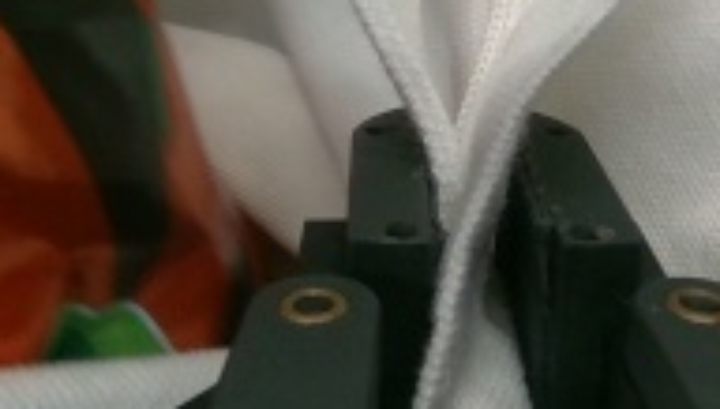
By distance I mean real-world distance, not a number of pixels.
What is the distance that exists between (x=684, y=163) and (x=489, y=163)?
3.0cm

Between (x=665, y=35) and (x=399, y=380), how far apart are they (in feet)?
0.20

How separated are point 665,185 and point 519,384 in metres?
0.04

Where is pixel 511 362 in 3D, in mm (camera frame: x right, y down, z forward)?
(15, 15, 81)

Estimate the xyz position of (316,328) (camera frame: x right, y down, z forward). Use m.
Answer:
(-0.003, 0.010, 0.067)

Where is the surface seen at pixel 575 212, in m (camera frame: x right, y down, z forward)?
(0.021, 0.001, 0.077)

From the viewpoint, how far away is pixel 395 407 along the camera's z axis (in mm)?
77

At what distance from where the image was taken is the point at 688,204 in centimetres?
9.9

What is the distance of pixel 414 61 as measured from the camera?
0.09m

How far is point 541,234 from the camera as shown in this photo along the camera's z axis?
77mm

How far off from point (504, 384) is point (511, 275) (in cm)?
1.1

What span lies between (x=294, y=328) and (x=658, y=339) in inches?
1.14

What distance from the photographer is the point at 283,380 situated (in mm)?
62

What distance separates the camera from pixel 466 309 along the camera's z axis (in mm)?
81

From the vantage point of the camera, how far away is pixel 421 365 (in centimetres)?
7.7

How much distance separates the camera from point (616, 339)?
73mm

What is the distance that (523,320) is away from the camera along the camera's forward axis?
80 mm
